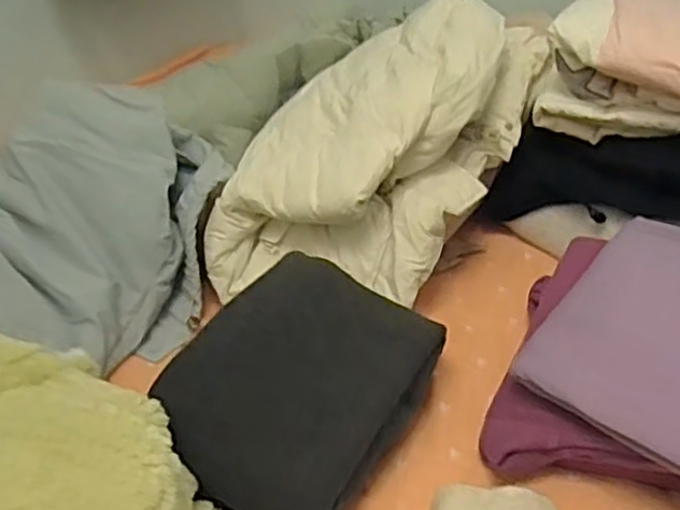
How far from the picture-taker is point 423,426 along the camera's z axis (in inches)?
28.95

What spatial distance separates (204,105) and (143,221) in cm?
24.8

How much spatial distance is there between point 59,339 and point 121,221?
147mm

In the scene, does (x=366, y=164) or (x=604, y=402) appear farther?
(x=366, y=164)

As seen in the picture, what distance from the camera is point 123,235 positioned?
2.840 feet

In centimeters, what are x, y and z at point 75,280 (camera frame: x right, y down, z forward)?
(-29.2, 2.6, 84.7)

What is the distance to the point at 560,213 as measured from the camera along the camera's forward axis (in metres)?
0.890

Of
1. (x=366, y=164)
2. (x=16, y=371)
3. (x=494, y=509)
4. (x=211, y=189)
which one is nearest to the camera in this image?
(x=494, y=509)

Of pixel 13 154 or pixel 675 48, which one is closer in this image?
pixel 675 48

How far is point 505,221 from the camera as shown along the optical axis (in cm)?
93.4

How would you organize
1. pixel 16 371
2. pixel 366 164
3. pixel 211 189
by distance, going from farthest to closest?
pixel 211 189
pixel 366 164
pixel 16 371

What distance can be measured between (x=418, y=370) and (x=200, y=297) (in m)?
0.315

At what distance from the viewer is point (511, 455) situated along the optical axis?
0.655m

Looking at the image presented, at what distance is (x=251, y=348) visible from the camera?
674mm

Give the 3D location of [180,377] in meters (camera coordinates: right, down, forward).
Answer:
(-0.136, 0.104, 0.656)

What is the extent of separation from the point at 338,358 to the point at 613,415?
24.6 cm

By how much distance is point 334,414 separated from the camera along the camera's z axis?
26.19 inches

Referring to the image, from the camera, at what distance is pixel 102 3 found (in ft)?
4.010

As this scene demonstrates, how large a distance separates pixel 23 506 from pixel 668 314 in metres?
0.540

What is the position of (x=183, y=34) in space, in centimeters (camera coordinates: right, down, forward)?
(-27.9, -39.9, 132.5)

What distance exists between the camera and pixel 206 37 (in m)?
1.367

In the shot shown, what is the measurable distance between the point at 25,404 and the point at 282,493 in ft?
0.744
